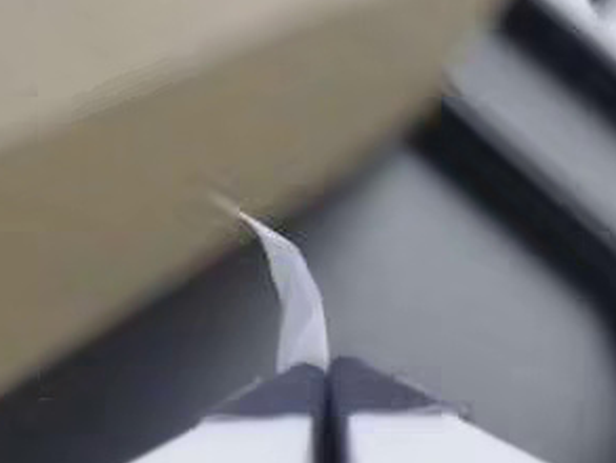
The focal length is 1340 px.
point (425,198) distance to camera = 58 cm
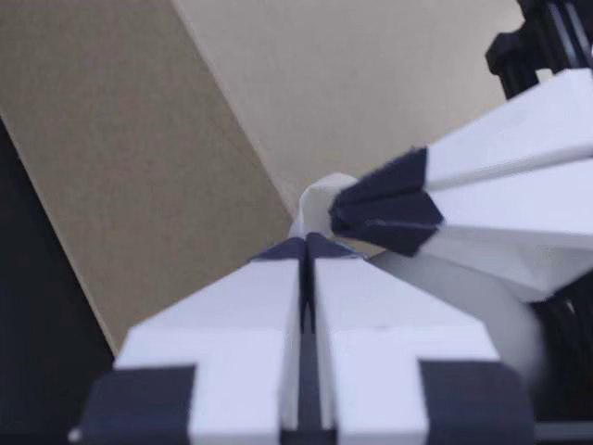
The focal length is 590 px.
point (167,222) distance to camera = 20 cm
